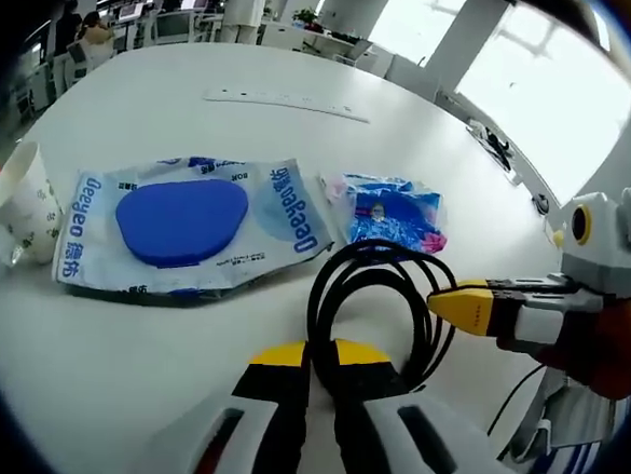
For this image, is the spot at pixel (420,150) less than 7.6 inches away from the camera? no
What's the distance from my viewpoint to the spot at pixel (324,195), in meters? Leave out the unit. 0.221
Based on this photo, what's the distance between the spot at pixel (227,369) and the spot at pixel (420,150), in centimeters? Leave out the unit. 46.1
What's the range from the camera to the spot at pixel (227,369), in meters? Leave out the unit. 0.111
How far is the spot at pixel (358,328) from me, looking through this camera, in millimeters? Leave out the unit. 154
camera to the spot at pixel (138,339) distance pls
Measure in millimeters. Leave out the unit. 99
